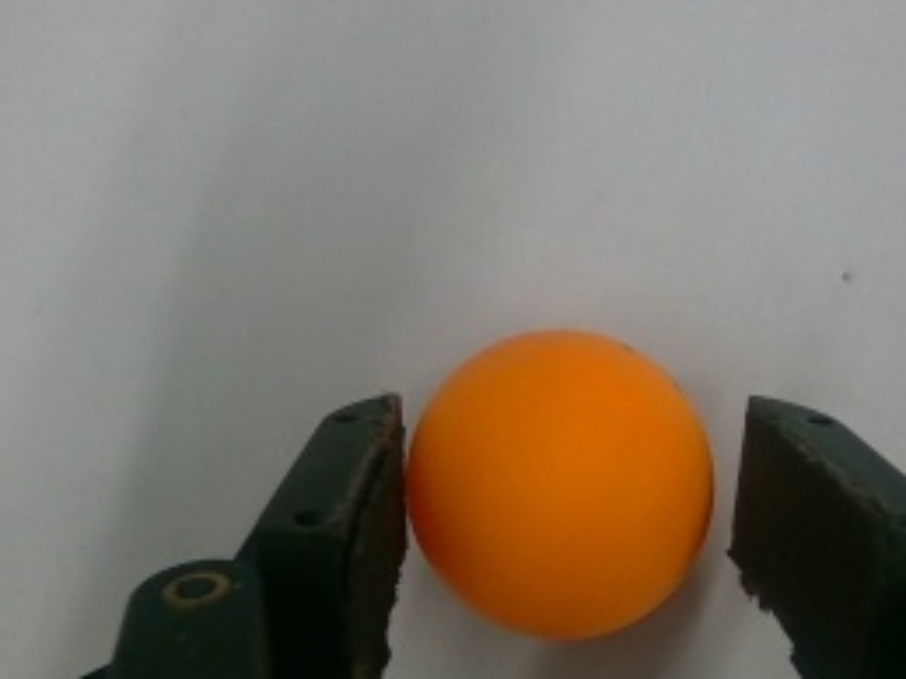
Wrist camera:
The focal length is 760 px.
Edge to edge, the orange ball spans 3.6 centimetres.
The orange ball has a depth from the camera of 8.1 centimetres.
